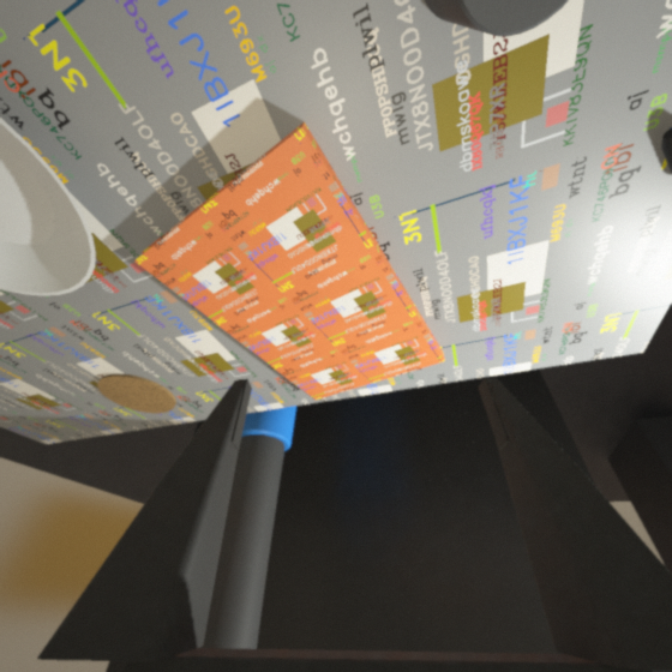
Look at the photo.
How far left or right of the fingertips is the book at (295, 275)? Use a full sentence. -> The left/right gap between the gripper fingers and the book at (295, 275) measures 4.7cm left.
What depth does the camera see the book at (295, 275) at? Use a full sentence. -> Along the camera's viewing axis, the book at (295, 275) is 24.4cm out.
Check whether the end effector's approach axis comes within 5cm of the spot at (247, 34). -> No
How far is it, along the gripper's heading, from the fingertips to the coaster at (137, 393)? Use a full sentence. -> The approach depth from the fingertips to the coaster at (137, 393) is about 13.3cm.
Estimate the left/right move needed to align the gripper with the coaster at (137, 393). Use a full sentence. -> Compared with the fingertips, the coaster at (137, 393) sits off to the side by 28.5cm left.
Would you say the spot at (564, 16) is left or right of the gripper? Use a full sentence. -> In the photo, the spot at (564, 16) is found to the right of the gripper.
